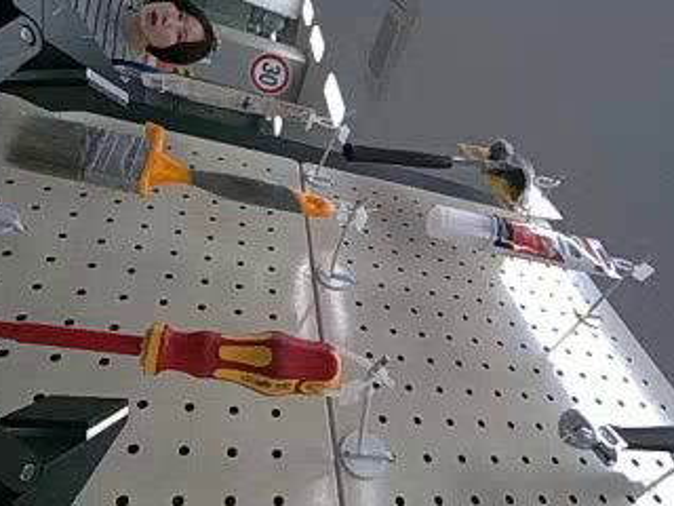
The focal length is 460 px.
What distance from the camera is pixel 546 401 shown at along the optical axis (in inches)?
16.22

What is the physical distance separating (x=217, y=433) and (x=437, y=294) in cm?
26.9

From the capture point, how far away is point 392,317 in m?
0.431

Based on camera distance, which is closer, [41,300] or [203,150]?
[41,300]

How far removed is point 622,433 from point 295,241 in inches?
12.77

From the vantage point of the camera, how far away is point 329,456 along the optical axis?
1.010 ft

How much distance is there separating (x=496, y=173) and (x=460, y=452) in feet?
1.174

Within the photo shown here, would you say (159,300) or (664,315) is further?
(664,315)

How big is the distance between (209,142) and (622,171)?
1.521 metres

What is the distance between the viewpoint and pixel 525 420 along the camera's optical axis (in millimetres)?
386

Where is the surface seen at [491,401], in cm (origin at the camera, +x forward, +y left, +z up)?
(39.0, -13.2, -12.7)

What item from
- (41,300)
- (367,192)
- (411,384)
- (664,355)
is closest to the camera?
(41,300)

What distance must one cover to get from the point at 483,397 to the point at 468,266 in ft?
0.610

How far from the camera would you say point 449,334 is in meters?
0.438

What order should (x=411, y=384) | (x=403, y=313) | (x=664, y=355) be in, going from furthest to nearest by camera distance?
(x=664, y=355) > (x=403, y=313) > (x=411, y=384)

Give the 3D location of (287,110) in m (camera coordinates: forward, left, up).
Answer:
(0.518, 0.056, 0.162)

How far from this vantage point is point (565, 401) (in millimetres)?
420

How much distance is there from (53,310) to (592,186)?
170.1cm

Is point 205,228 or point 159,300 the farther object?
point 205,228

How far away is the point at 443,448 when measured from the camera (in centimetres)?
34.1

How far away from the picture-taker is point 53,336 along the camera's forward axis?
0.696 ft

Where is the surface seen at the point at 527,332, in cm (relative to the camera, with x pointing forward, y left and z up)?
(48.1, -20.1, -8.3)

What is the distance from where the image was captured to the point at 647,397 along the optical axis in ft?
1.531
